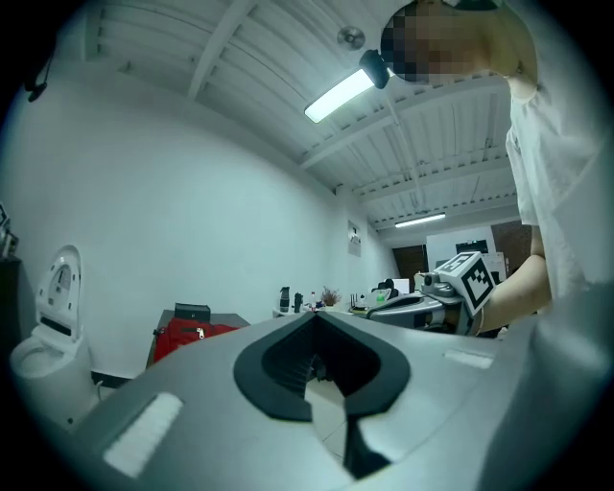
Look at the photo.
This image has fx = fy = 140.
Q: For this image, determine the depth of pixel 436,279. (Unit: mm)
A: 187 mm
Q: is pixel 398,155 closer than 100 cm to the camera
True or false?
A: false
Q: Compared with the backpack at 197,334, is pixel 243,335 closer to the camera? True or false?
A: true
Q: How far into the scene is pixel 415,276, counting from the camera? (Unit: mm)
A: 1949 mm
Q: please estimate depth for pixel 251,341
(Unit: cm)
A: 6.0 cm
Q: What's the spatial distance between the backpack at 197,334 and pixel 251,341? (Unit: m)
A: 0.511 m
